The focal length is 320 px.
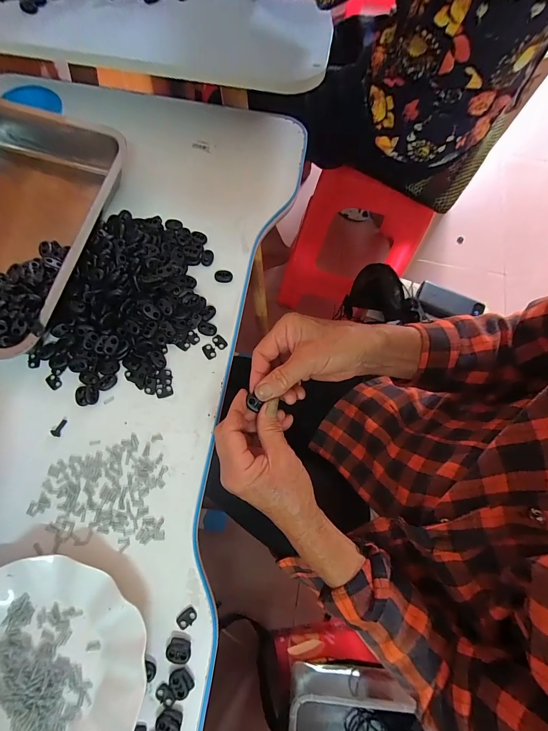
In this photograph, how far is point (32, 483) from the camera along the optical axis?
11.68 inches

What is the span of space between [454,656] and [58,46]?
0.80 meters

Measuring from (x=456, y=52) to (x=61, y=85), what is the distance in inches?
22.92

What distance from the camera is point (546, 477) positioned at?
10.15 inches

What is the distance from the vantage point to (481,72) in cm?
55.4

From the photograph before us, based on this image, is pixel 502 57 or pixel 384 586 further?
pixel 502 57

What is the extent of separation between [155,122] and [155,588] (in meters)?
0.62

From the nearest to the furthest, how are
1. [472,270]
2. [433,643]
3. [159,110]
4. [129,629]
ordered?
[129,629]
[433,643]
[159,110]
[472,270]

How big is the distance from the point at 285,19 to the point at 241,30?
6.1 centimetres

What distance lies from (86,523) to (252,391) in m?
0.21

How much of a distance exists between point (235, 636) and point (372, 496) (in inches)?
29.84

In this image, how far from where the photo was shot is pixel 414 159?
66.9 centimetres

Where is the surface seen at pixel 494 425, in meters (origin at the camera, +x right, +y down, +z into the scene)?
(0.224, 0.067, 0.336)

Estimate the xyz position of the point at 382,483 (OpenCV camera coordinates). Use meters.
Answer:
(0.131, 0.149, 0.383)

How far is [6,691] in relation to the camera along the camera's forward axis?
0.23 metres

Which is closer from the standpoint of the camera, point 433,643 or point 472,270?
point 433,643

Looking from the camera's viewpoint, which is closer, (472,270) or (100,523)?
(100,523)

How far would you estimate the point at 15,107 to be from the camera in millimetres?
410

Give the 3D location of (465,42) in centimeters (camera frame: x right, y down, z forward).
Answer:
(26.5, -44.5, 52.6)

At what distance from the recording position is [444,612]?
0.30 m

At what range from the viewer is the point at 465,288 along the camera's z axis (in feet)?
5.83

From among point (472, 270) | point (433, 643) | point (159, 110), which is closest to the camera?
point (433, 643)

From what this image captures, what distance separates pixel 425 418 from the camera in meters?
0.43
